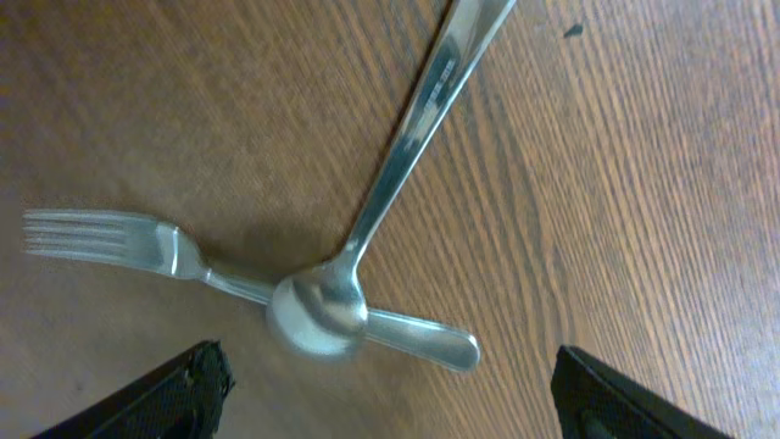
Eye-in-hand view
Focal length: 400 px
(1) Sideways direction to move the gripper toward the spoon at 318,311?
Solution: left
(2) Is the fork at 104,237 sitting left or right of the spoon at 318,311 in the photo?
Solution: left
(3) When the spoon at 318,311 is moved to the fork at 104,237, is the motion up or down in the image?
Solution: up
